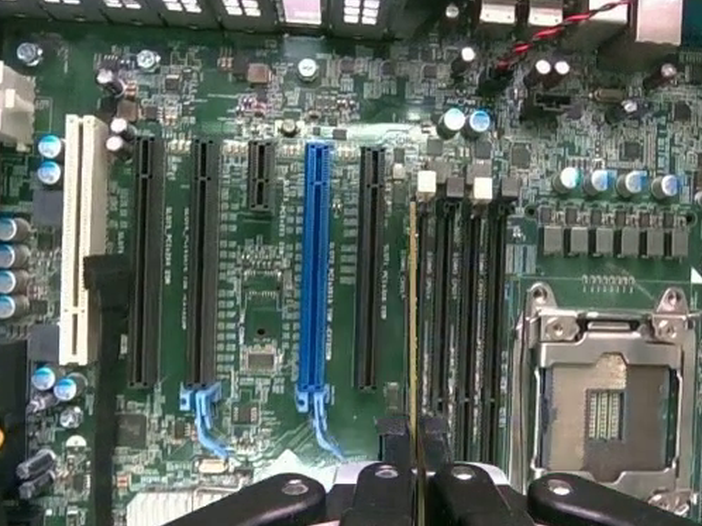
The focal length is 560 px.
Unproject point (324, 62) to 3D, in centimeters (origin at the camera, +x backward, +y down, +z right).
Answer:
(-21.2, -7.6, -1.0)

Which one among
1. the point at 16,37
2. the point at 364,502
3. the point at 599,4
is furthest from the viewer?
the point at 16,37

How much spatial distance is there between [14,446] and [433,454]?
0.511ft

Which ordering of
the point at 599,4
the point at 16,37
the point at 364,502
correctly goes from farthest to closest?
the point at 16,37 > the point at 599,4 > the point at 364,502

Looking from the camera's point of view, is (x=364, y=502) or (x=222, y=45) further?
(x=222, y=45)

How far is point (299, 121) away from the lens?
211 mm

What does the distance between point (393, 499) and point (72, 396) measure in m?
0.149

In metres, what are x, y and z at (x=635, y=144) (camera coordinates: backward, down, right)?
(-0.214, -0.047, 0.113)

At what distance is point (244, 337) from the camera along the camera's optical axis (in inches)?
8.31

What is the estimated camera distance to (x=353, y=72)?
211mm

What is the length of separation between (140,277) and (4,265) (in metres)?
0.046

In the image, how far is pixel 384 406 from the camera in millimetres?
213

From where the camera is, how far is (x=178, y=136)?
0.210m

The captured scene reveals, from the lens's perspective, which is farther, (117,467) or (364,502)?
(117,467)

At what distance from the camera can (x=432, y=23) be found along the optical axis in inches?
8.34

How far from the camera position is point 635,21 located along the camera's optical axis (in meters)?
0.187

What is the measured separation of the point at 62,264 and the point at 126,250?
22mm

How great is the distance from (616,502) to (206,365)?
149mm

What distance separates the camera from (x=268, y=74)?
20.9cm

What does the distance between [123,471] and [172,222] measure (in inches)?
3.73

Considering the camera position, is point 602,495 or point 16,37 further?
point 16,37

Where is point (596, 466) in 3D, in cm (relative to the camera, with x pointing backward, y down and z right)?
(-21.2, 8.0, 9.7)

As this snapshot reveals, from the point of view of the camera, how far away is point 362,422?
213 mm
